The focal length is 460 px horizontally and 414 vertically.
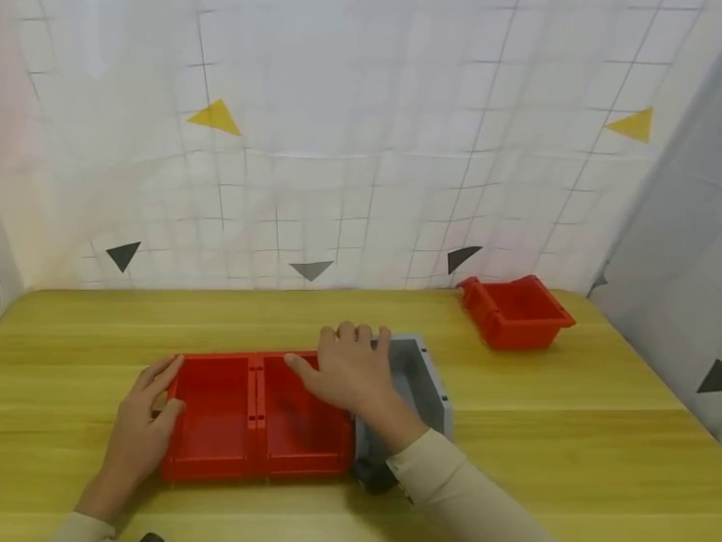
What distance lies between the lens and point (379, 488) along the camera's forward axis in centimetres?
47.7

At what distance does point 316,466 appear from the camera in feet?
1.677

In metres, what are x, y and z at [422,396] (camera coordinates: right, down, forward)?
(0.077, 0.179, 0.625)

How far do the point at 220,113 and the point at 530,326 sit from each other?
0.557 m

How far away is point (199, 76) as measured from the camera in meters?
0.555

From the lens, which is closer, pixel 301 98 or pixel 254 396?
pixel 254 396

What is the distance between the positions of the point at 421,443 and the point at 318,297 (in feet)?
1.359

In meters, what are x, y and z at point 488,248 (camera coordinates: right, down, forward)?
(0.212, -0.044, 0.833)

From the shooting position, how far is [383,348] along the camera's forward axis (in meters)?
0.576

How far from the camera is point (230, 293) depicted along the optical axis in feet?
2.663

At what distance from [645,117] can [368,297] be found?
0.486 m

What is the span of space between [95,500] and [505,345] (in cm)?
58.6

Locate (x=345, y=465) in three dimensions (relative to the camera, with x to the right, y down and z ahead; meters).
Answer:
(-0.019, 0.238, 0.519)

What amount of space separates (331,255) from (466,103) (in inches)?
12.76

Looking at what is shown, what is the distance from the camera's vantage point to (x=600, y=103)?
26.65 inches

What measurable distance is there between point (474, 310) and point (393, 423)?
1.213 ft

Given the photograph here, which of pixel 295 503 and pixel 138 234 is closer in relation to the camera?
pixel 295 503

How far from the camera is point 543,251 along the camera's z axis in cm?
84.9

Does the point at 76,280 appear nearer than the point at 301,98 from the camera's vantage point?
No

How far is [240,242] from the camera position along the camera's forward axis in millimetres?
744

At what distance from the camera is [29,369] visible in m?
0.599

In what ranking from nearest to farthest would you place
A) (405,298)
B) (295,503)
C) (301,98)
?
(295,503) → (301,98) → (405,298)

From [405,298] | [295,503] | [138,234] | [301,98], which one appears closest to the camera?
[295,503]
